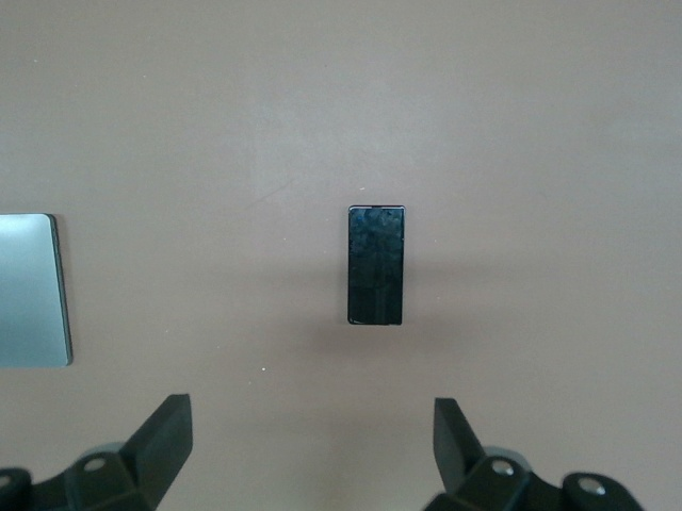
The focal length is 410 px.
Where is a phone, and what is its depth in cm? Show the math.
Pixel: (375, 226)
Endpoints: (375, 324), (376, 206)
Apparent size = sqrt((376 - 375)**2 + (324 - 206)**2) = 118 px
True size ~ 15.4 cm
Depth = focal length * true size / apparent size = 410 * 15.4 / 118 = 53.5 cm
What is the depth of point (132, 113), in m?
0.523
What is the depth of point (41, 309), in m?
0.559
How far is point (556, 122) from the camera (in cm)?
51.2
